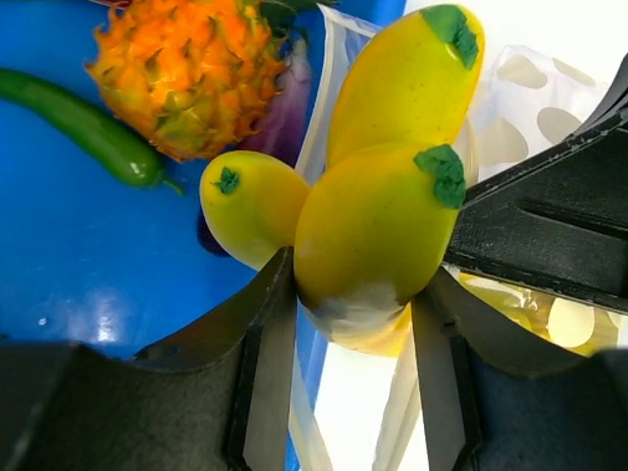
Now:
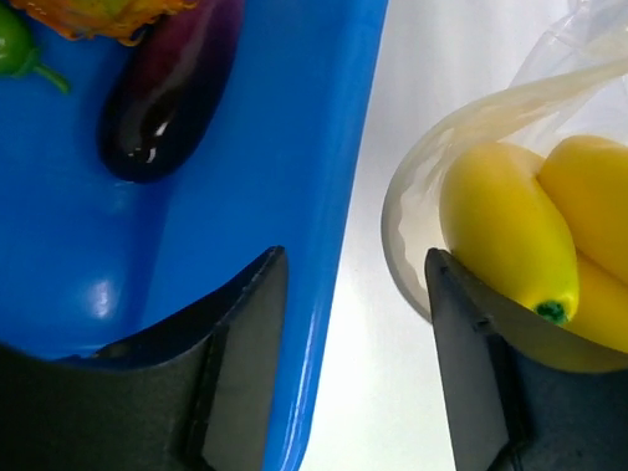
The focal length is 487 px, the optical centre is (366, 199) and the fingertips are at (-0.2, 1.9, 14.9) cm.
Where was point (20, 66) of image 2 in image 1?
[153, 181]
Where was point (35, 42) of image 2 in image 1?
[162, 165]
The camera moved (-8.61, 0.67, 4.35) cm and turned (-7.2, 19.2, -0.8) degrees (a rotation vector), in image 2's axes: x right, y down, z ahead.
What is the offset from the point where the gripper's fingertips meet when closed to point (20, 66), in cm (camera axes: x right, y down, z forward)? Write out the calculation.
Match in image 1: (153, 181)
Lens distortion: small
Without the rotation = (153, 181) rotated by (7.2, -19.2, 0.8) degrees = (-90, 101)
Shift in x = -90 - 20 = -110 px
Pixels from centre = -90 - 366 = -456 px
Depth = (focal length * move right - pixels from centre * move ahead) / shift = (487 * (-8.61) - (-456) * 4.35) / (-110) = (-4193.07 - (-1983.6)) / (-110) = -2209.47 / (-110) = 20.1 cm
Right of the camera: about -14.5 cm
Down from the camera: about -5.6 cm
Offset = (right, down, depth) - fingertips = (-14.5, -5.6, 20.1) - (-0.2, 1.9, 14.9) = (-14.3, -7.5, 5.2) cm
Between the fingers? no
